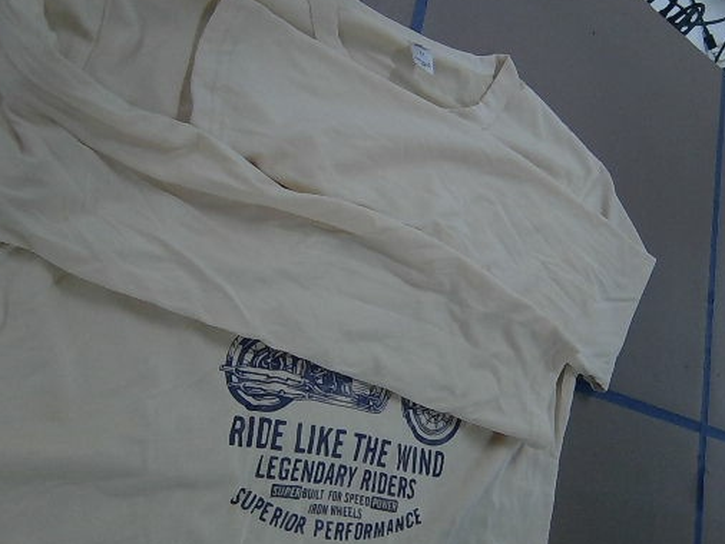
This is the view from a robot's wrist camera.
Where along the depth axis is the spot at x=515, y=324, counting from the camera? 49.4 centimetres
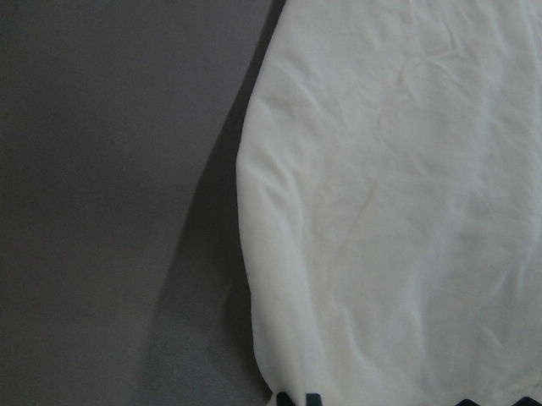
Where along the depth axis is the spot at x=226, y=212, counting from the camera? 19.8 centimetres
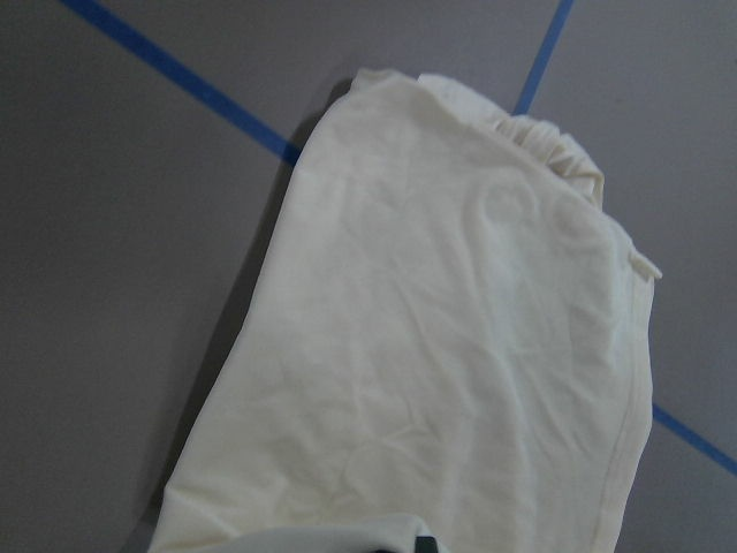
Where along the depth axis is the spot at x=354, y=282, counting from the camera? 28.4 centimetres
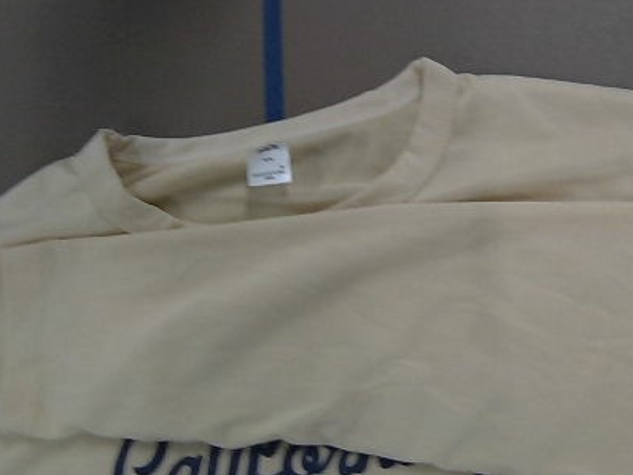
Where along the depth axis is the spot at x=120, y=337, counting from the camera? 37.3 centimetres
